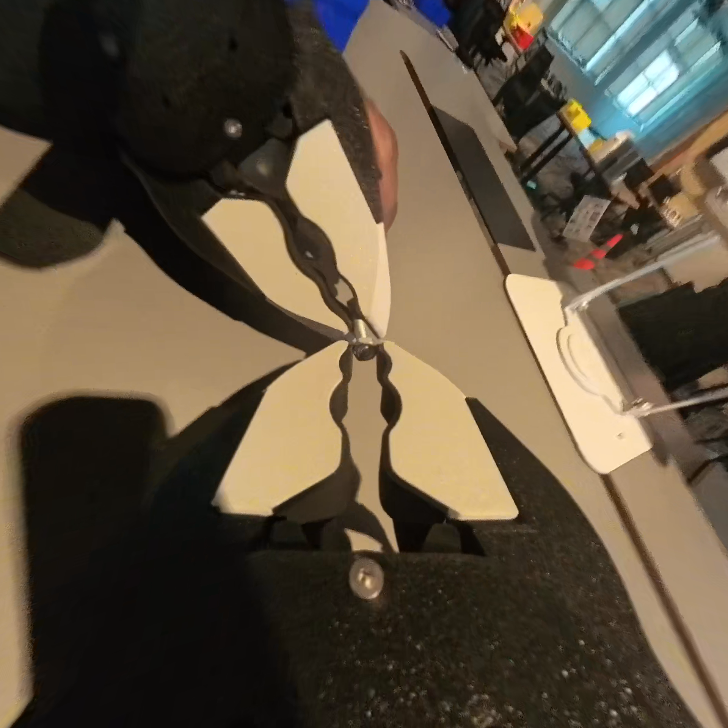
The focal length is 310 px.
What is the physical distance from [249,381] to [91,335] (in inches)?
2.79

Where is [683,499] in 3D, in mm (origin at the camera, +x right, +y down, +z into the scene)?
(363, 154, 348)

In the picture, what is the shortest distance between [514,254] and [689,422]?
13.020 ft

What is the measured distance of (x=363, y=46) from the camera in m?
0.42

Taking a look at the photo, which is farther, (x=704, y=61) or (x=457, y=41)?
(x=704, y=61)

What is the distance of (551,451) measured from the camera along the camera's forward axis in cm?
26.6

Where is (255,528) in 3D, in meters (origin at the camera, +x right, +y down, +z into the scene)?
(-0.021, 0.032, 0.060)

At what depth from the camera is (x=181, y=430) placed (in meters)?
0.14

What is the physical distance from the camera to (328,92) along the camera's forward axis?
109 millimetres

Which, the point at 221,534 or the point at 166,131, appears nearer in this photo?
the point at 221,534

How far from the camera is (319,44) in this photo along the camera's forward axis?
10.3cm

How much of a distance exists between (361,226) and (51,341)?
0.14 metres

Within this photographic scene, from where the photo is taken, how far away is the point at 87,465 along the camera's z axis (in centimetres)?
12.1

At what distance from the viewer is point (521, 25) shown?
149.50 inches

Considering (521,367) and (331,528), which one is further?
(521,367)

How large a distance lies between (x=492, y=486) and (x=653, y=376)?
2.34 m

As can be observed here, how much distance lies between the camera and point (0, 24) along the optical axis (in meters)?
0.14
